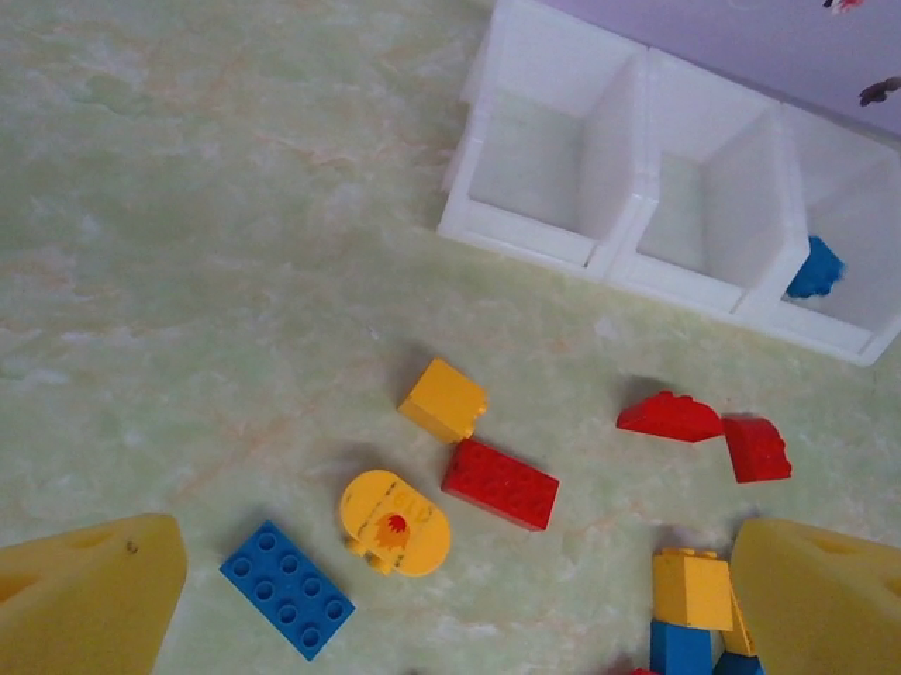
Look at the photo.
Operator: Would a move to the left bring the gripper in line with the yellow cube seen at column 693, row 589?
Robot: No
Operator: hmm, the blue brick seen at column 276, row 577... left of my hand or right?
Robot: Left
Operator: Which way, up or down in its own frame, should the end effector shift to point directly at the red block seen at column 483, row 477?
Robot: Down
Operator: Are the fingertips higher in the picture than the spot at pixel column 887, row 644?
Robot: Yes
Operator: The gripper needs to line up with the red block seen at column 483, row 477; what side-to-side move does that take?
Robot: Right by 15 millimeters
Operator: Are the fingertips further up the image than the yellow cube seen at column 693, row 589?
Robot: Yes
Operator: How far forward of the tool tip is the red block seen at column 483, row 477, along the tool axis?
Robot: About 174 millimeters
